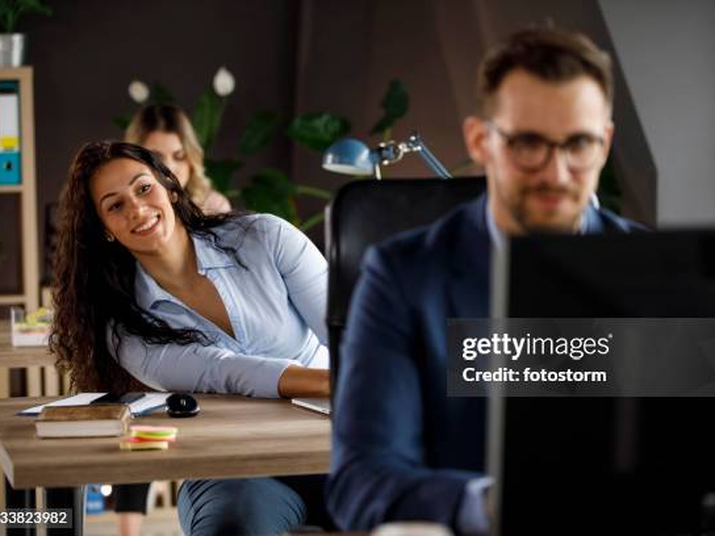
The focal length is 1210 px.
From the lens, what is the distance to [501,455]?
101 centimetres

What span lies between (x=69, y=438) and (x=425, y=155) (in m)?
0.92

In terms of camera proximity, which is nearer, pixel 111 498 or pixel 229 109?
pixel 111 498

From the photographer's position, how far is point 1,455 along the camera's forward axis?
6.21ft

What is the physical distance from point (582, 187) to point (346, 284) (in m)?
0.59

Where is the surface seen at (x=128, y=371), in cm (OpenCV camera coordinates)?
(-46, 21, 243)

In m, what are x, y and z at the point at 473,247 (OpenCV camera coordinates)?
(0.13, -0.02, 1.36)

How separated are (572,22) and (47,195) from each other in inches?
99.6

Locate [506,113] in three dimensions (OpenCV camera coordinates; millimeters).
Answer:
(160, -165, 1287)

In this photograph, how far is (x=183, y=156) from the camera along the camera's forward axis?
4185 millimetres

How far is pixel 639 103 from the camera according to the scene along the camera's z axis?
12.7 feet

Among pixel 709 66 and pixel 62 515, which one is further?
pixel 709 66

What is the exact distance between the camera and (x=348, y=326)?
137cm

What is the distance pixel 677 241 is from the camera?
1010mm

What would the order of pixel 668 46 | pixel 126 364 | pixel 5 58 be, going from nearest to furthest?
pixel 126 364 < pixel 668 46 < pixel 5 58

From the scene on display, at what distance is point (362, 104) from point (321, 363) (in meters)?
3.21

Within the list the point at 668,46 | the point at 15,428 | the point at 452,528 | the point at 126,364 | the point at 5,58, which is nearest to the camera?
the point at 452,528

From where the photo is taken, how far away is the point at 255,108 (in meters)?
5.71

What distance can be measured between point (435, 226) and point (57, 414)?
0.86 m

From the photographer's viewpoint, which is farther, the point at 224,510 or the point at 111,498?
the point at 111,498

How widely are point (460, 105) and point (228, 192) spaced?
108 cm

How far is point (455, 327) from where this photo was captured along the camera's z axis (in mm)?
1317

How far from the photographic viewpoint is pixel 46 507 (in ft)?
6.85
